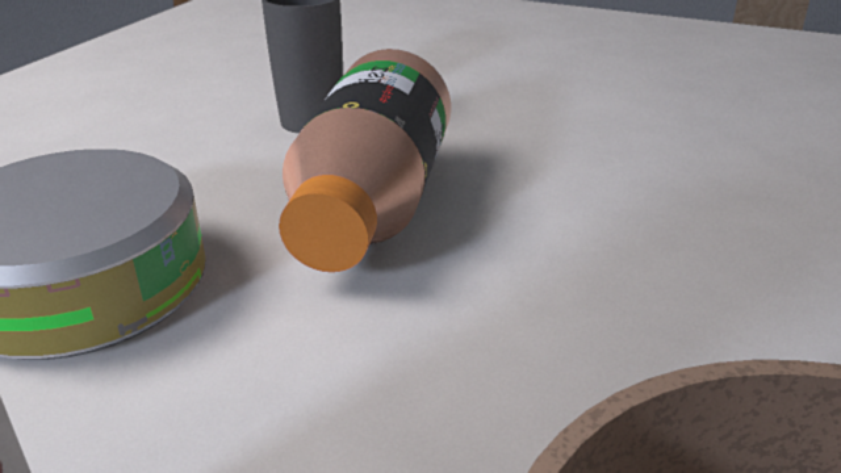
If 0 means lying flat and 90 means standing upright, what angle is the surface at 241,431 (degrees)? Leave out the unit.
0

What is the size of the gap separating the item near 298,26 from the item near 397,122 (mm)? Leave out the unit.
24

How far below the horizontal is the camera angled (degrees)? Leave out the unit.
32

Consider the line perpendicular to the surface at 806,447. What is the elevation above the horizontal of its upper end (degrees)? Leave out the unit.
1

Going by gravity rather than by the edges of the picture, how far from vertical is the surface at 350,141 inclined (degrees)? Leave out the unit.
59

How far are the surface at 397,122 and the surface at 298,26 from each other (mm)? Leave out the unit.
101

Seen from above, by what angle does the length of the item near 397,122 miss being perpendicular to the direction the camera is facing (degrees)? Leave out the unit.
79

